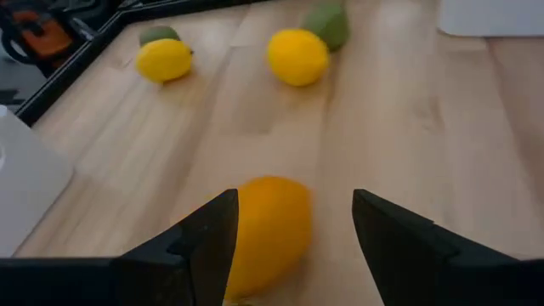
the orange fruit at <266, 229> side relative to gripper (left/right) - Left
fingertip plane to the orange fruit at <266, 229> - 1 in
